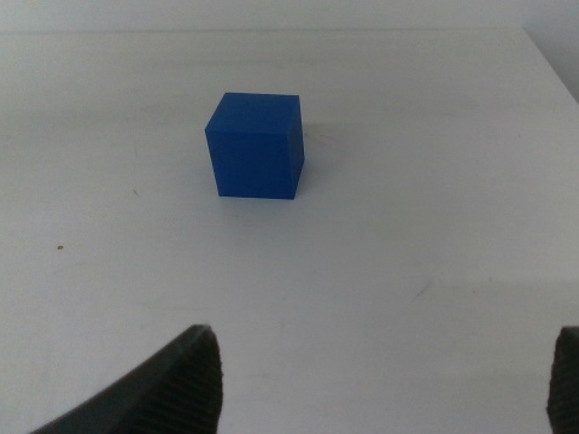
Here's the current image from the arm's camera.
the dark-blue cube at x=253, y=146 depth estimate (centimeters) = 34.1
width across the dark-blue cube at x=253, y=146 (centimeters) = 6.7
